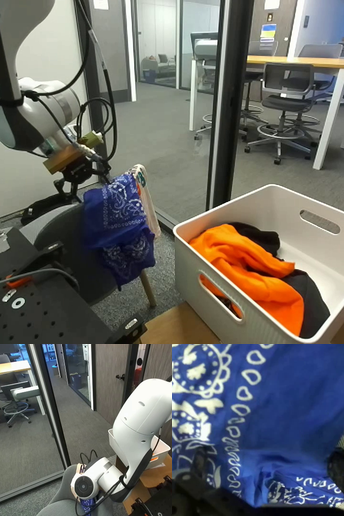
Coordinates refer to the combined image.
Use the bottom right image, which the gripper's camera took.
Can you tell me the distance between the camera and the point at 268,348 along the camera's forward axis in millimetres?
114

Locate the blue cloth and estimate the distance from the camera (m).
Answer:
[305,379], 0.119 m

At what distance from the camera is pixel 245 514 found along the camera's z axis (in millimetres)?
83

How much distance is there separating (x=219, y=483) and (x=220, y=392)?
0.218ft

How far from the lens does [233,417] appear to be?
123mm

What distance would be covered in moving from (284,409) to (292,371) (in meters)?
0.020

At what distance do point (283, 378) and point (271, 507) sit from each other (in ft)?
0.206

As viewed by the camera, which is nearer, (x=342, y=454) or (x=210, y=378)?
(x=210, y=378)

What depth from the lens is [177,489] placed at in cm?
10.7

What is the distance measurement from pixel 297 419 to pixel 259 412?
0.021 metres

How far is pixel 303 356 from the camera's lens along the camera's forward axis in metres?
0.116

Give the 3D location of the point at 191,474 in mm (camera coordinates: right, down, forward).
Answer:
(-34, 23, 113)

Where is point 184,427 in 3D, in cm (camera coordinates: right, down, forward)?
(-4.2, -0.1, 12.7)

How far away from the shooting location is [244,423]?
126 mm

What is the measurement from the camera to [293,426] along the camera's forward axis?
12.9 centimetres

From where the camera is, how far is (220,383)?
0.118m

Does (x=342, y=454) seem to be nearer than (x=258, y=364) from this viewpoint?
No
